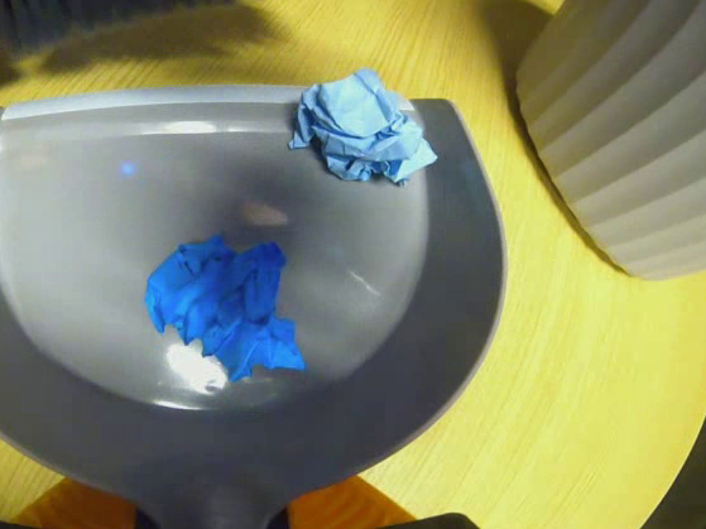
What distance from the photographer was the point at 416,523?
0.075 m

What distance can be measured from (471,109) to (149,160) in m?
0.182

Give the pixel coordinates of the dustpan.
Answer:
(52,226)

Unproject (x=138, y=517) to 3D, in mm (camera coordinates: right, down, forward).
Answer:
(-45, 72, 70)

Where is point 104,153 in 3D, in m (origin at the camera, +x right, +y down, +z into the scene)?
(-0.095, -0.052, 0.132)

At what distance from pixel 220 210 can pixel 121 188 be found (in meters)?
0.041

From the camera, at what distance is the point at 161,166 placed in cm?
14.0

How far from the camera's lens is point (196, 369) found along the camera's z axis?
0.133 m

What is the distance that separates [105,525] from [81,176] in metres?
0.141

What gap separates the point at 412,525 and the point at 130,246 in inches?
5.47

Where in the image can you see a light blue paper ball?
(361, 128)

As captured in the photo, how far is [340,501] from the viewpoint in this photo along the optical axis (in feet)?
0.295

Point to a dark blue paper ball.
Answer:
(222,302)

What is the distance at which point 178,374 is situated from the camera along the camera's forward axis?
0.428 ft

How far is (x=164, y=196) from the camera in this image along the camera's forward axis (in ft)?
0.461

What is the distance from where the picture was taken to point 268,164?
0.507ft

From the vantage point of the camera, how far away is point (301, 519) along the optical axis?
0.080 m
